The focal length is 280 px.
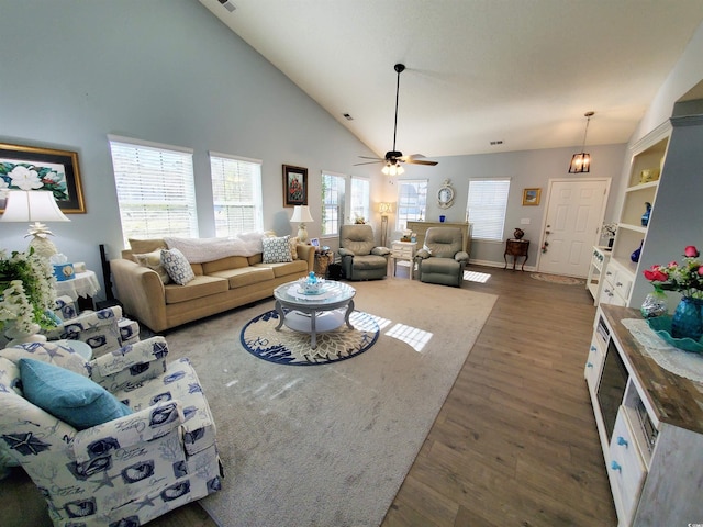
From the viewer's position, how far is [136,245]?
3211mm

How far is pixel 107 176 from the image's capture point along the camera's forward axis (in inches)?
120

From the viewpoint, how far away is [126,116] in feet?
10.1

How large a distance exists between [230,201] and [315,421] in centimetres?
353

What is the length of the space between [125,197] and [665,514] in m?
4.70

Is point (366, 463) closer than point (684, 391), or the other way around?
point (684, 391)

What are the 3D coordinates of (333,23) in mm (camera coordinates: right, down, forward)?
(-215, -2843, 3309)

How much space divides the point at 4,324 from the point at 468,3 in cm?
421

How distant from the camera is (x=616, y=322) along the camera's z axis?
1784 mm

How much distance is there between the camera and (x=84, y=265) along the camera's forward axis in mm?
2871

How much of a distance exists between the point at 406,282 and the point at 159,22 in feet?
15.9

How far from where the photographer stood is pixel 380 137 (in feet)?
20.5

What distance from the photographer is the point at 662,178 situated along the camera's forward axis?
2041 mm

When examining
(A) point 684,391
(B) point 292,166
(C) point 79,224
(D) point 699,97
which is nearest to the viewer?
(A) point 684,391

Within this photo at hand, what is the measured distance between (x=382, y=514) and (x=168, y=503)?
0.96 metres

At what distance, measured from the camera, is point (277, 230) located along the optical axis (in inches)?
196

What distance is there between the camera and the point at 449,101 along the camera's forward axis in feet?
14.6

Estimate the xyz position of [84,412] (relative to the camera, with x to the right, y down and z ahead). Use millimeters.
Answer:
(-990, 551, 1033)

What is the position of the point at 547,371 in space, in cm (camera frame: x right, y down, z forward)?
(170, 94, 242)

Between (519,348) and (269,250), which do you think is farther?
(269,250)

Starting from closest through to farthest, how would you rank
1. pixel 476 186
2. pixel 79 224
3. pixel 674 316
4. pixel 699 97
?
1. pixel 674 316
2. pixel 699 97
3. pixel 79 224
4. pixel 476 186

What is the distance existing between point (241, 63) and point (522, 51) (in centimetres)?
366
